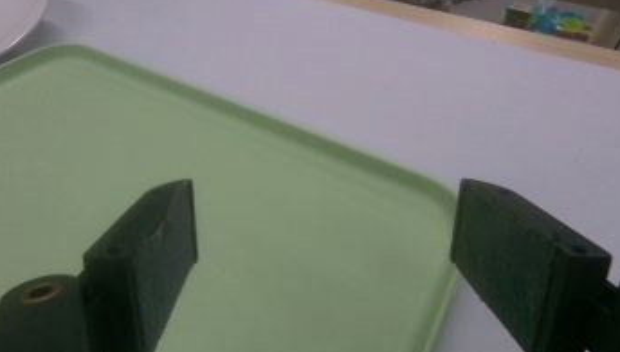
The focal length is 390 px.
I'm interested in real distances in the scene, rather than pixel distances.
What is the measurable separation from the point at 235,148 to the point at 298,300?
11.8cm

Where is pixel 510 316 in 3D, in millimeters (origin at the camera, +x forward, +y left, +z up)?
(84, -42, -29)

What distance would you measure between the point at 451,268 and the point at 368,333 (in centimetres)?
5.9

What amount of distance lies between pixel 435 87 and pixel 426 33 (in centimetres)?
9.6

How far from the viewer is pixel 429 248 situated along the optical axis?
0.724 ft

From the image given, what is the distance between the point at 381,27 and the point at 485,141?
0.18 m

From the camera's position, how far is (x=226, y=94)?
1.021 ft

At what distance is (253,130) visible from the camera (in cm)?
28.2

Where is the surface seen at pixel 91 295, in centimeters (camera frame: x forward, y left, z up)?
(6.4, 3.7, -2.0)

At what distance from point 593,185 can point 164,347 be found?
0.27 metres

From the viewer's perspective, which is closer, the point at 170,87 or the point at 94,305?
the point at 94,305

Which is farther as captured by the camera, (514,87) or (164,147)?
(514,87)

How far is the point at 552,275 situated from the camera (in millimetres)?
72

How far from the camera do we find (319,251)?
217mm

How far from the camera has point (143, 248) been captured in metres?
0.07

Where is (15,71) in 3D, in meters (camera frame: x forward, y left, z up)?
(0.315, 0.248, 0.088)

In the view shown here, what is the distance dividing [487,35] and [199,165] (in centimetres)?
33.2

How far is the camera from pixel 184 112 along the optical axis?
292mm

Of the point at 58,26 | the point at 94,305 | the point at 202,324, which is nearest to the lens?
the point at 94,305

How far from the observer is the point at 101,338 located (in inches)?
2.57

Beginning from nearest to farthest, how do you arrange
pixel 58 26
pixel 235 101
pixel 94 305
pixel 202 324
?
1. pixel 94 305
2. pixel 202 324
3. pixel 235 101
4. pixel 58 26

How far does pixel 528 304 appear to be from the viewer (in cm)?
7.8

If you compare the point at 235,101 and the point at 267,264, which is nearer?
the point at 267,264
